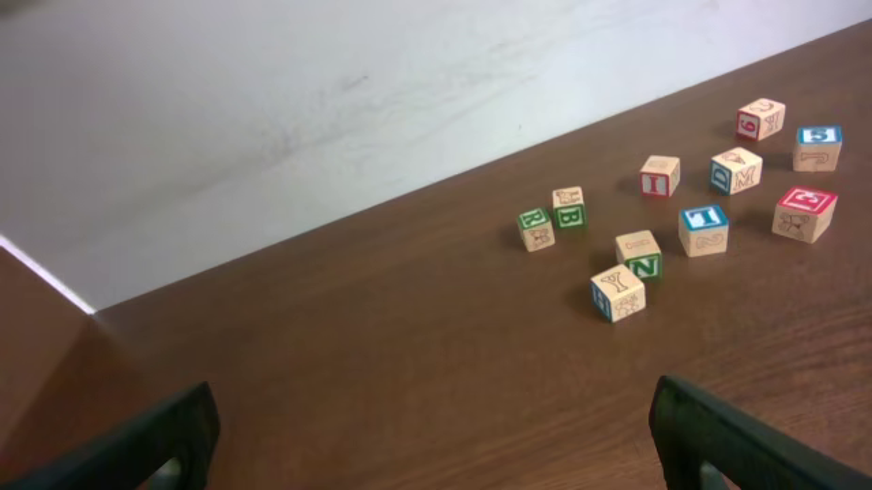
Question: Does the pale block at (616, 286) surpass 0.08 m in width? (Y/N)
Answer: N.

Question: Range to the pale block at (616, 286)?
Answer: I'd say 0.354 m.

